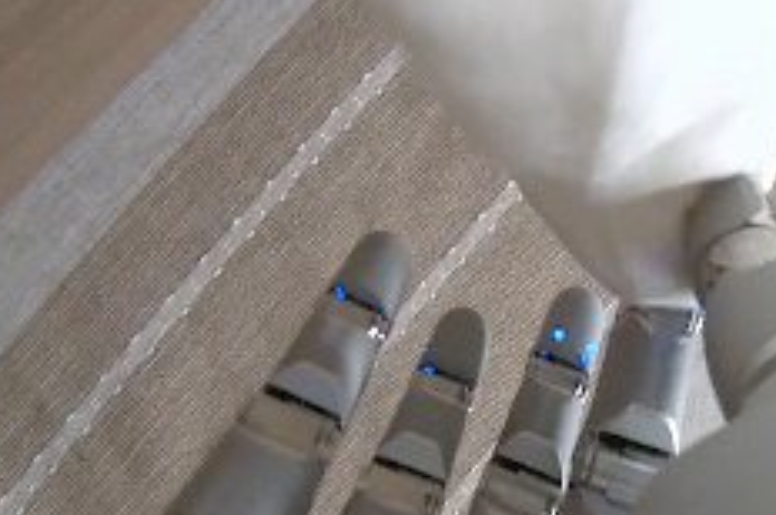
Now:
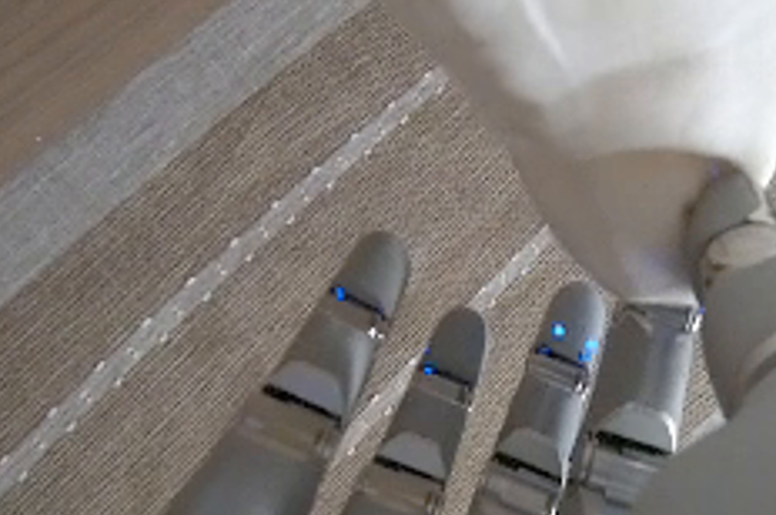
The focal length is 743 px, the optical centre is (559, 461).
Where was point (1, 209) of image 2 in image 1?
out of view
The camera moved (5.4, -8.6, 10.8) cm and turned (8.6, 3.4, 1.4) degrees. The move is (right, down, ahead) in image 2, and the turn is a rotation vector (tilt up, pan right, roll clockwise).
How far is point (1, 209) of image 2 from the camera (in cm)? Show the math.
Match in image 1: out of view, so can't triangulate
Estimated depth ≈ 36.2 cm
